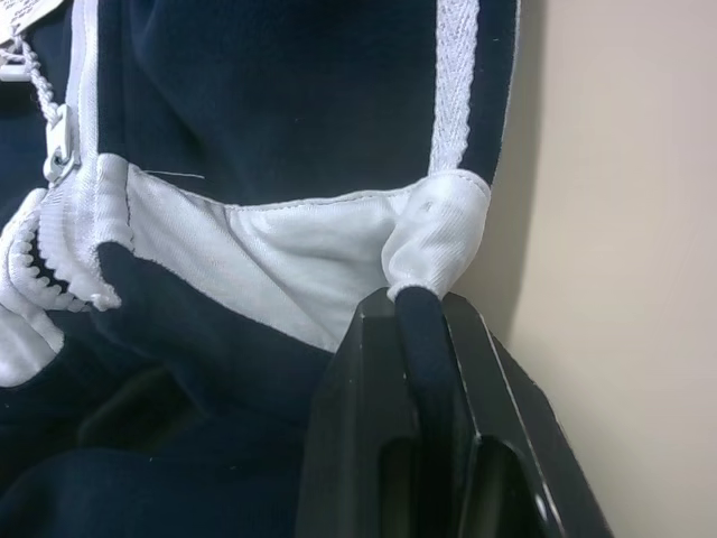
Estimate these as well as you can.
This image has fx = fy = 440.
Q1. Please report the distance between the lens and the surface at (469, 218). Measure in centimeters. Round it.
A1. Depth: 8 centimeters.

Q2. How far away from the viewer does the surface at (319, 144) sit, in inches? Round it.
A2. The surface at (319, 144) sits about 4 inches away.

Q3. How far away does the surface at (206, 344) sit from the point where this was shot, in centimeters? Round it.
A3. 11 centimeters from the camera.

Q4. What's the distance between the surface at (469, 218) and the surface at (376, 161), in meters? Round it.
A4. The distance is about 0.03 meters.

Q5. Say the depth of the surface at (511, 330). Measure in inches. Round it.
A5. The camera is 4 inches from the surface at (511, 330).

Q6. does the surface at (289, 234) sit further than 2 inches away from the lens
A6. yes

